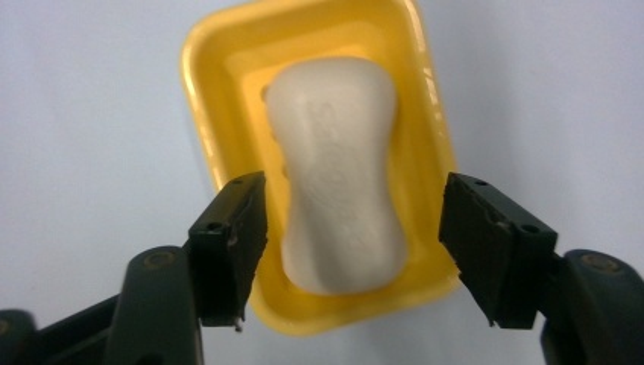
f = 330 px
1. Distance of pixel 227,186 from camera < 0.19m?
Yes.
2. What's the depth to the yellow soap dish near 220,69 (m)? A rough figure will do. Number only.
0.14
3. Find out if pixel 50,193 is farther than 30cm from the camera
No.
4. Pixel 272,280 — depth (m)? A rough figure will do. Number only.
0.14
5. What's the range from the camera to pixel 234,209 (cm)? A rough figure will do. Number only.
8
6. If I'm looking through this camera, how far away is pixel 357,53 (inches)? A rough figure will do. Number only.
6
